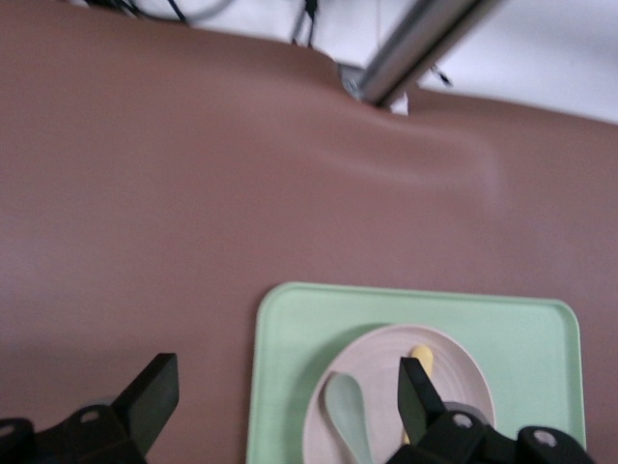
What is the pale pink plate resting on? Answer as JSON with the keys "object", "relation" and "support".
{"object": "pale pink plate", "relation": "on", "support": "green tray"}
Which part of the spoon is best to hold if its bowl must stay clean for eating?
Its handle
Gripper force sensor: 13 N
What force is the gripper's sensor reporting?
13 N
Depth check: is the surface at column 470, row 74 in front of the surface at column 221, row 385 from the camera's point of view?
no
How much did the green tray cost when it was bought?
Can't tell from the photo
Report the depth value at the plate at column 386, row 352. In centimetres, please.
36.2 cm
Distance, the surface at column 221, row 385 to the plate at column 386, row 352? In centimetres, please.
15.7 cm
